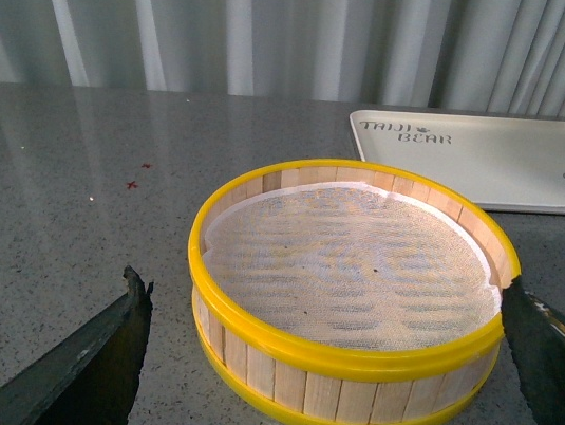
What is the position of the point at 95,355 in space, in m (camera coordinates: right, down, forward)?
(-0.033, 0.025, 0.074)

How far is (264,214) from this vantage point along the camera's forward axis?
36.1 cm

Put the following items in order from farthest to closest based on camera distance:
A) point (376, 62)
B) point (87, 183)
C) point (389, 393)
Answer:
point (376, 62)
point (87, 183)
point (389, 393)

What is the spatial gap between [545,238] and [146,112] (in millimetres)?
562

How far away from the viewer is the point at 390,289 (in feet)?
0.984

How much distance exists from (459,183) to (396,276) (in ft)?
0.815

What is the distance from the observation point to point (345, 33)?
2.205 feet

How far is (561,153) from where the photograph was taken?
59.4cm

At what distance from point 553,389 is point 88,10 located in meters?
0.796

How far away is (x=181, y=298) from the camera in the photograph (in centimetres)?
32.0

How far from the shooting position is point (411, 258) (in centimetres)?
32.8

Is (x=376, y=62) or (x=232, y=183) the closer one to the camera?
(x=232, y=183)

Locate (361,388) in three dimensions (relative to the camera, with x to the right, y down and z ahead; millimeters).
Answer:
(39, 86, 205)

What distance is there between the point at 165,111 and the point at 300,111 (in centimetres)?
21.6

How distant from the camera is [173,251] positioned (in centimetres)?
36.8

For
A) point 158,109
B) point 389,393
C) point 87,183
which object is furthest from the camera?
point 158,109

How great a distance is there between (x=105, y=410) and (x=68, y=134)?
1.884ft

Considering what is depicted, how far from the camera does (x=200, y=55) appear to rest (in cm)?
73.1

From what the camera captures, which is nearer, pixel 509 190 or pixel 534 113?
pixel 509 190

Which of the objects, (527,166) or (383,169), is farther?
(527,166)

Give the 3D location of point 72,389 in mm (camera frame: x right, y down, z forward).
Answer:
(-34, 29, 68)

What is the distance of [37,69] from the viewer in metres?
0.764

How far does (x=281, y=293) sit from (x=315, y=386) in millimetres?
89
